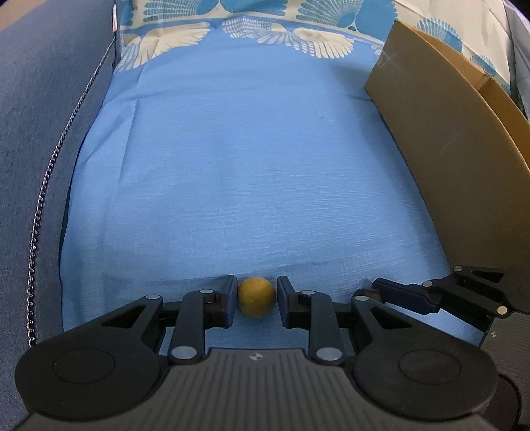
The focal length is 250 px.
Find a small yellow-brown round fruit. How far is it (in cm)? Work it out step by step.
Pixel: (256, 293)
Edges: (256, 277), (256, 318)
Apparent size = 318 − 277 = 41 px
Physical size ≈ 2.5 cm
Distance from the camera = focal length × physical size ÷ apparent size = 250 × 2.5 ÷ 41 = 15.2 cm
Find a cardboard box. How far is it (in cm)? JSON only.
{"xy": [460, 133], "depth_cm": 17.3}
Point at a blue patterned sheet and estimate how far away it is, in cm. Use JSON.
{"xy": [238, 147], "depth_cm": 23.7}
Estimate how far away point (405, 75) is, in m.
0.23
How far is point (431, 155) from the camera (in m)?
0.22
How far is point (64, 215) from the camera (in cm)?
18.4
